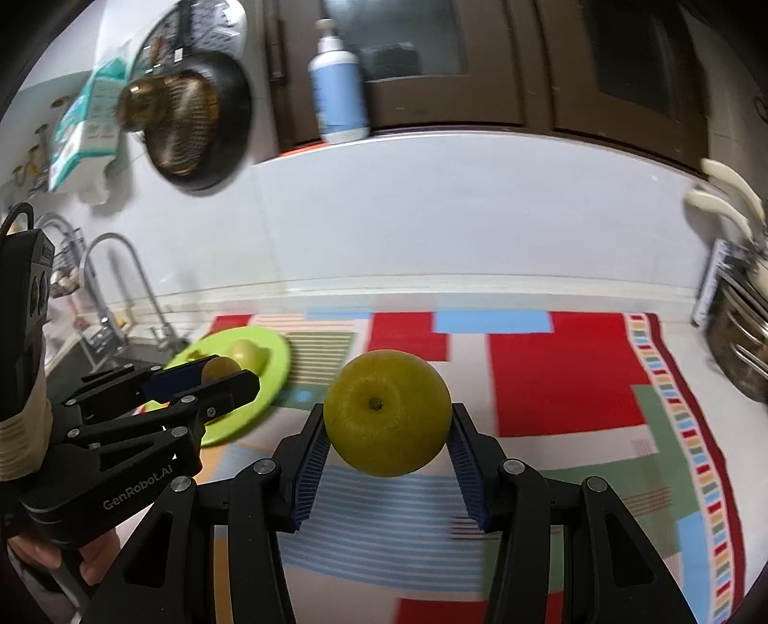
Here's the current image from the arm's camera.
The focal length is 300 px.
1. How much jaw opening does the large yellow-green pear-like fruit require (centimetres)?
4.4
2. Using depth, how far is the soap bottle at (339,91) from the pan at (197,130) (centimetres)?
19.5
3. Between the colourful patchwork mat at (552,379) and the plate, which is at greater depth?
plate
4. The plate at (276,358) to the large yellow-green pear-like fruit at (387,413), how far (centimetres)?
30.1
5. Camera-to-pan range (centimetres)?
26.4
